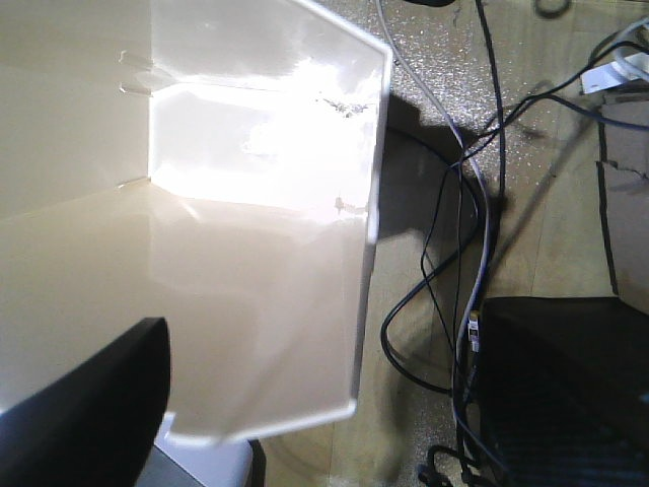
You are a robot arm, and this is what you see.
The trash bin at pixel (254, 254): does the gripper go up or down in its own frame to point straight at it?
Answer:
Down.
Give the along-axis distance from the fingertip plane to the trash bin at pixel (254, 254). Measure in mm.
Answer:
336 millimeters.
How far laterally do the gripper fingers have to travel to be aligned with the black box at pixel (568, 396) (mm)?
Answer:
Right: 40 millimeters.
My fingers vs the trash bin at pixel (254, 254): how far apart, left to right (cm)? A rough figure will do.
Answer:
Left: 7 centimeters.
